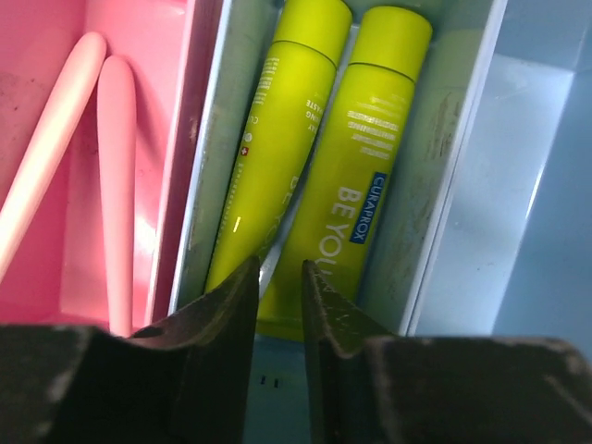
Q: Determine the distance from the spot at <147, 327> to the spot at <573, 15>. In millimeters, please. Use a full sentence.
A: The 3D distance between the spot at <147, 327> and the spot at <573, 15> comes to 154 millimeters.
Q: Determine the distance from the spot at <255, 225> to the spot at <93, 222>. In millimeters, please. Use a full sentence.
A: The 3D distance between the spot at <255, 225> and the spot at <93, 222> comes to 95 millimeters.
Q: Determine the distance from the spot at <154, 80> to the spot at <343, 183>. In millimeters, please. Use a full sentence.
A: The 3D distance between the spot at <154, 80> and the spot at <343, 183> comes to 103 millimeters.
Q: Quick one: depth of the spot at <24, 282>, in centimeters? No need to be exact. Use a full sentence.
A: Seen from the camera, the spot at <24, 282> lies at a depth of 16 centimeters.
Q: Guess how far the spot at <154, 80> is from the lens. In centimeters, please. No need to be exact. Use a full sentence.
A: Relative to the camera, the spot at <154, 80> sits at a depth of 17 centimeters.
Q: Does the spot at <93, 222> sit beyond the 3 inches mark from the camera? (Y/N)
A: Y
